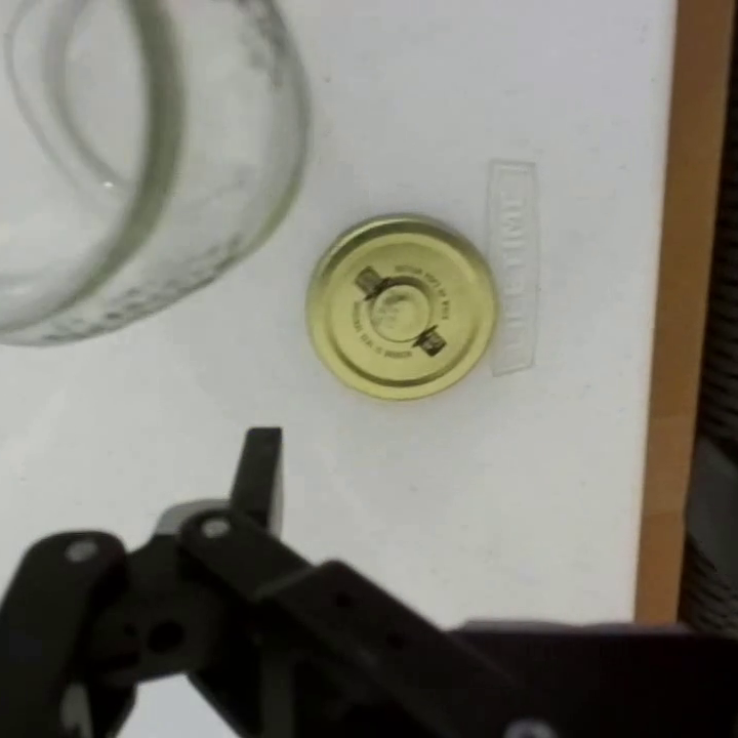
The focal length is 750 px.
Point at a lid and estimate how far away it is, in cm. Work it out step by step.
Position in the image: (401, 290)
Edge pixels: (308, 307), (495, 307)
Size in the image = 495 − 308 = 187 px
True size ≈ 6.5 cm
Distance = focal length × true size / size in the image = 750 × 6.5 / 187 = 26.1 cm
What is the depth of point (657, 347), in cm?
31.8
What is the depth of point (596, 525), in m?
0.302
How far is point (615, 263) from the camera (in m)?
0.265
